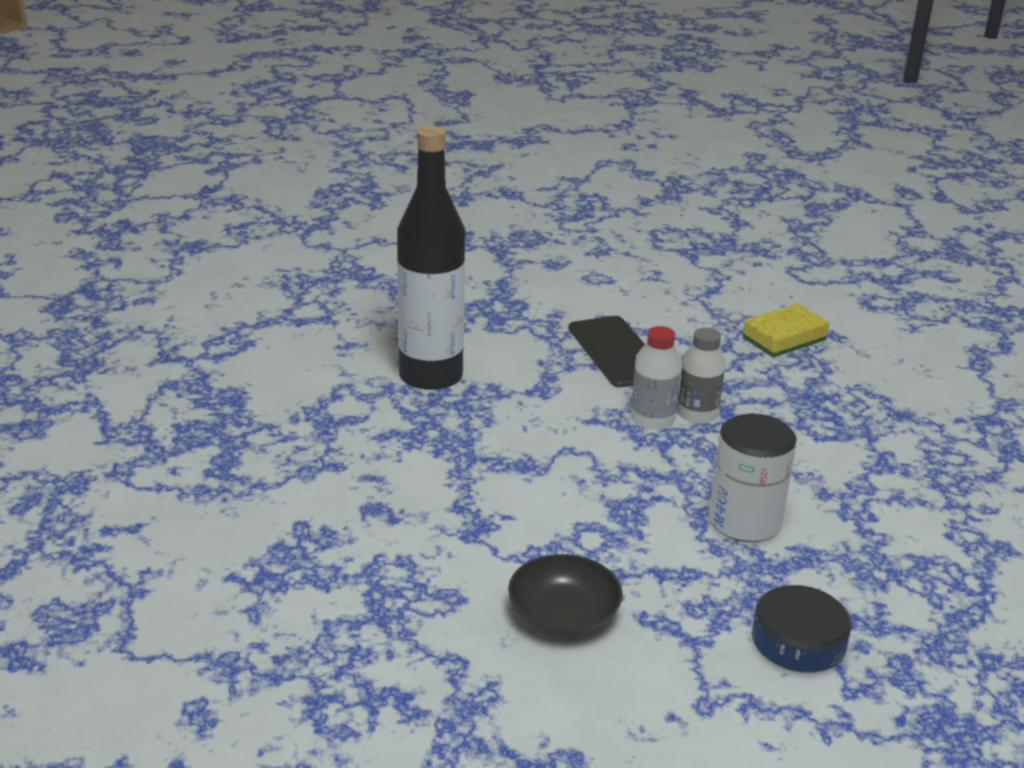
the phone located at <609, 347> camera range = 164 centimetres
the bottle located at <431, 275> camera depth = 148 centimetres
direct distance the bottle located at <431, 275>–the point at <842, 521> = 51 centimetres
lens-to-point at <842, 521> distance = 138 centimetres
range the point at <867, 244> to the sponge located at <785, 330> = 35 centimetres
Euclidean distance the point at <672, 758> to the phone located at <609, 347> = 65 centimetres
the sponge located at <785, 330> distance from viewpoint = 165 centimetres
